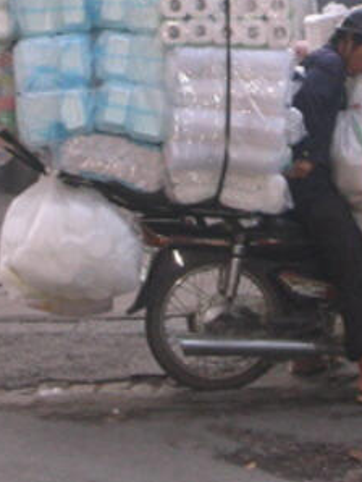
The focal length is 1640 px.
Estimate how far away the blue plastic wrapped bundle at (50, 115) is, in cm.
671.1
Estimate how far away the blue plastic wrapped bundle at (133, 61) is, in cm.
675.8
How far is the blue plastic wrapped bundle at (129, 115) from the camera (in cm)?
672.7
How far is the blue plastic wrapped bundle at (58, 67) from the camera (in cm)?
671.9
